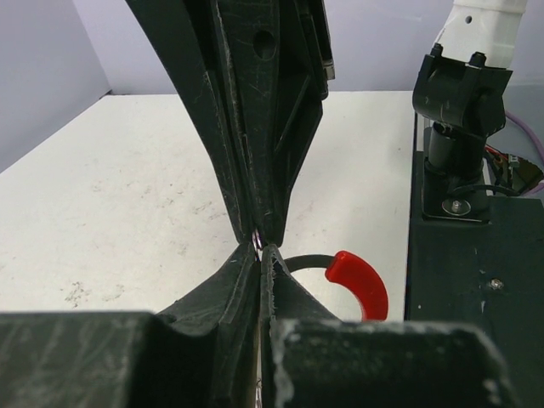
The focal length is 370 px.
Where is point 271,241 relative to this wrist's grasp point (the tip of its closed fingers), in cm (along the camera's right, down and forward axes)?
(0.5, -0.3, 0.4)

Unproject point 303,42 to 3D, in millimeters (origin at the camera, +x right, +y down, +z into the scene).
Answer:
(13, -67, 153)

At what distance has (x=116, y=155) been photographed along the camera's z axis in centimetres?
64.8

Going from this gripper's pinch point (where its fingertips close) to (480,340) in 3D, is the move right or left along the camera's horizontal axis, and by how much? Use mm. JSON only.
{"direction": "right", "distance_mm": 23}

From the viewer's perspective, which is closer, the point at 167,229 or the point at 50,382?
the point at 50,382

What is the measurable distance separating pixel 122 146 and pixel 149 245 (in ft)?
0.945

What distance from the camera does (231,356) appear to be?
73 mm

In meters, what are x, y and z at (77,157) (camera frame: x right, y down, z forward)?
(-0.353, -0.084, 0.666)

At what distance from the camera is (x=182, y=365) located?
46 millimetres

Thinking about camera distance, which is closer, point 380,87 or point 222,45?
point 222,45

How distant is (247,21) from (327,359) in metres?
0.123

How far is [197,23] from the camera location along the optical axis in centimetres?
13.1

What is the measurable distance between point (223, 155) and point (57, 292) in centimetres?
37.7

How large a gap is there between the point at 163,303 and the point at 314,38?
1.039 feet

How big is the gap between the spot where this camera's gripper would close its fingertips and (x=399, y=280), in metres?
0.259

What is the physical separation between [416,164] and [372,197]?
0.090 metres

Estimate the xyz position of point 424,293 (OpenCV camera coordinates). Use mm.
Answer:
(145, 85, 348)

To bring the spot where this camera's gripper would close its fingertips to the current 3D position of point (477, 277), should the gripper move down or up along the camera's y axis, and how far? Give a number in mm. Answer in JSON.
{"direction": "down", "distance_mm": 52}

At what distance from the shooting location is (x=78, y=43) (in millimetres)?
841

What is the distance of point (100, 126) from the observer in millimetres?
756

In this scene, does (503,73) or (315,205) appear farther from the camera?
(315,205)

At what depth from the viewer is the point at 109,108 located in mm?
823

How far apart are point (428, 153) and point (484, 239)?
0.512ft

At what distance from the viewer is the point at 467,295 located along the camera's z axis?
1.115 feet

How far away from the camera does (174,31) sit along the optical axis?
0.435 ft

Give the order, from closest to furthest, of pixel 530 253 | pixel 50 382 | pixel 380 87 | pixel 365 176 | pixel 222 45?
pixel 50 382 → pixel 222 45 → pixel 530 253 → pixel 365 176 → pixel 380 87

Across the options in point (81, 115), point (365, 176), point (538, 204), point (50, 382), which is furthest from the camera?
point (81, 115)
